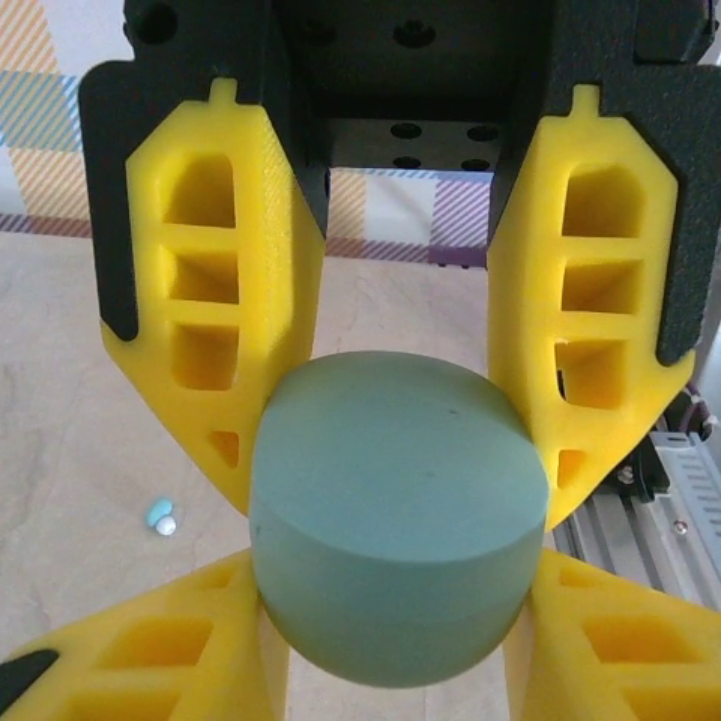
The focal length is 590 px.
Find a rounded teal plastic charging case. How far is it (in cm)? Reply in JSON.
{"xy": [397, 533], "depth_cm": 6.5}
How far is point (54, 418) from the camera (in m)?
0.469
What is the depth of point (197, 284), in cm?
8.9
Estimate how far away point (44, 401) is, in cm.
48.2
